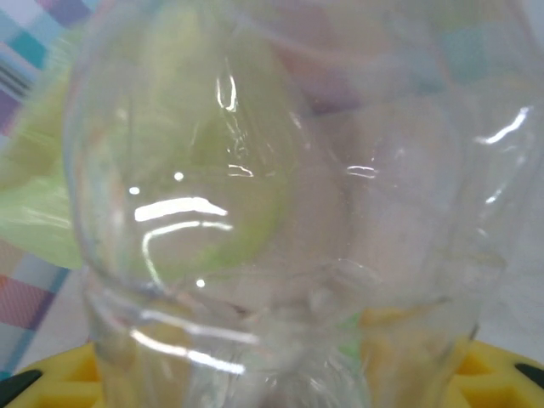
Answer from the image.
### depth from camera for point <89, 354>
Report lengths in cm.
6.9 cm

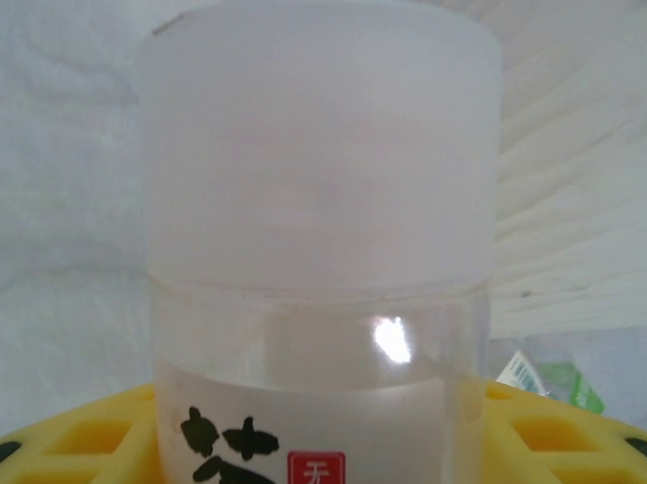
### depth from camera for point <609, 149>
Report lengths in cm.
12.0 cm

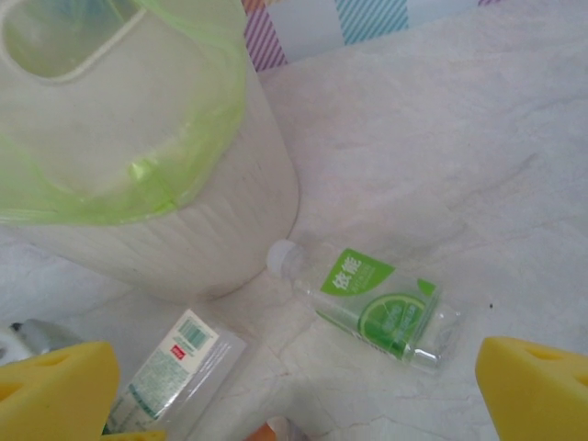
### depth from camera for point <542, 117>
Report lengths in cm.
34.4 cm

